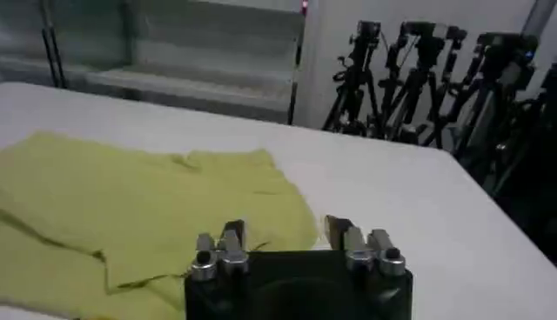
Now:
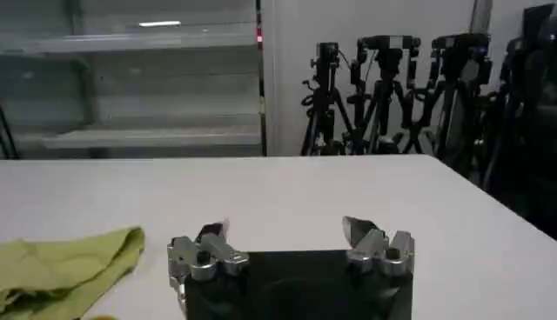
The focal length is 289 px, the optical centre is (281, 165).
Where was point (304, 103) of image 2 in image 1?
[336, 78]
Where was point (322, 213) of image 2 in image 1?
[335, 184]
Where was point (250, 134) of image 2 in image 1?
[279, 100]
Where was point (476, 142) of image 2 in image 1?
[498, 147]
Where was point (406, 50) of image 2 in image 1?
[449, 42]
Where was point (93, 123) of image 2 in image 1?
[132, 65]
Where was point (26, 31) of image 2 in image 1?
out of view
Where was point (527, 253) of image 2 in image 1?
[504, 248]
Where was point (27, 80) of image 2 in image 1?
[78, 13]
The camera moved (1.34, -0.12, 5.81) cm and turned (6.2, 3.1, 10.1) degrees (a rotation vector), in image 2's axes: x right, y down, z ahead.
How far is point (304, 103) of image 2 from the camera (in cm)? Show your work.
In image 1: (336, 78)
Lens distortion: small
Without the rotation = (336, 78) rotated by (-6.2, -3.1, -10.1) degrees = (306, 105)
Parallax in x = 306 - 304 = 2 px, too small to triangulate
Depth ≈ 134.8 cm
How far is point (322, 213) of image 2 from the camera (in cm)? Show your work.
In image 1: (335, 184)
Lens distortion: small
Without the rotation = (335, 184) rotated by (-6.2, -3.1, -10.1) degrees = (325, 207)
Parallax in y = 207 - 213 = -6 px, too small to triangulate
Depth ≈ 42.8 cm
